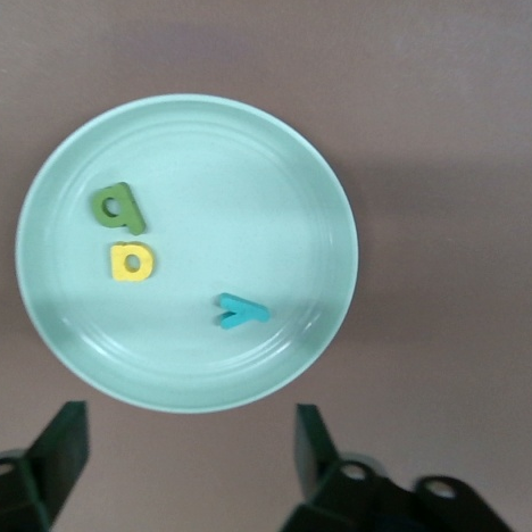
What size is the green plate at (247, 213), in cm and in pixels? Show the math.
Real size ≈ 19.6 cm
Opposite edges: (16, 253), (357, 253)
Size in the image = 357 − 16 = 341 px
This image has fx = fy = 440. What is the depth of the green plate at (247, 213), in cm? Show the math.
Depth = focal length × real size ÷ size in the image = 440 × 19.6 ÷ 341 = 25.3 cm
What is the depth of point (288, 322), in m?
0.288
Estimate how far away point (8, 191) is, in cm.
26.3
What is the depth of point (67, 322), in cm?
27.8
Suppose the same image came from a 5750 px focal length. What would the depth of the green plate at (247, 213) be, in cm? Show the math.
Depth = focal length × real size ÷ size in the image = 5750 × 19.6 ÷ 341 = 330.5 cm
